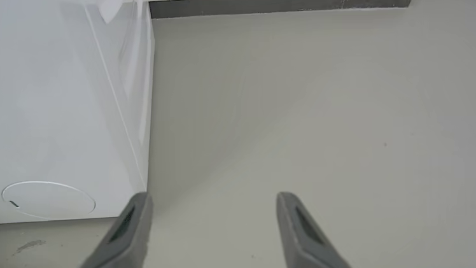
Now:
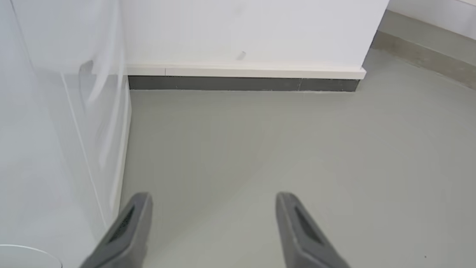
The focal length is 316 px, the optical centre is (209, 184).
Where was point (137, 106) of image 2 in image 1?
[161, 37]
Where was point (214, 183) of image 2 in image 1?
[249, 116]
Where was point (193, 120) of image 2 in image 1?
[223, 49]
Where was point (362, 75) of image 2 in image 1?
out of view
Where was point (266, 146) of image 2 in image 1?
[306, 73]
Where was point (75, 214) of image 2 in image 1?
[102, 144]
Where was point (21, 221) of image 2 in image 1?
[45, 155]
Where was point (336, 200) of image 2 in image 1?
[388, 130]
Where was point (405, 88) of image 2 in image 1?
[468, 1]
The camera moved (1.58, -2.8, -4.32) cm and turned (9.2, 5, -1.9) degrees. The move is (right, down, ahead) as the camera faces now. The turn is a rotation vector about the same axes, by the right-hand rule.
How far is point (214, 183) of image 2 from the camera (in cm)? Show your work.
Match in image 1: (249, 116)
Lens distortion: small
With the camera's turn undone = (249, 116) rotated by (-9.2, -5, 1.9) degrees = (222, 169)
Disparity in y = 169 - 183 = -14 px
Pixels from centre = 169 - 184 = -15 px
Depth = (focal length × move down - pixels from centre × move ahead) / disparity = (316 × (-2.8) - (-15) × (-4.32)) / (-14) = (-884.8 - 64.8) / (-14) = -949.6 / (-14) = 67.8 cm
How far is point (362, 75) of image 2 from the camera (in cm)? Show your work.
Match in image 1: out of view, so can't triangulate
Depth by eye ≈ 89.7 cm
